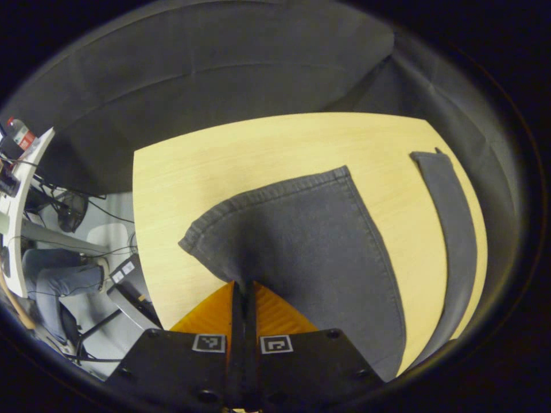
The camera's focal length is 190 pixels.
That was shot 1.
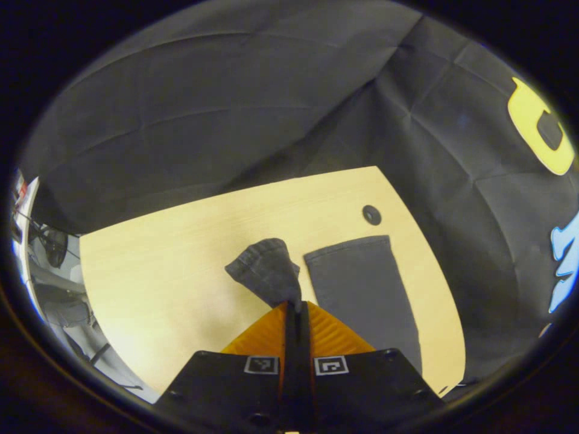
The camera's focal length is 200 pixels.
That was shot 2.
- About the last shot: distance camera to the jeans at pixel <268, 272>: 16 cm
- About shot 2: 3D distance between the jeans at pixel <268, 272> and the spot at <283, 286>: 2 cm
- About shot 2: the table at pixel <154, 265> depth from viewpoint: 27 cm
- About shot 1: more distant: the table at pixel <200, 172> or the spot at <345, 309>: the table at pixel <200, 172>
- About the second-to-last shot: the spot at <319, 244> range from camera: 18 cm
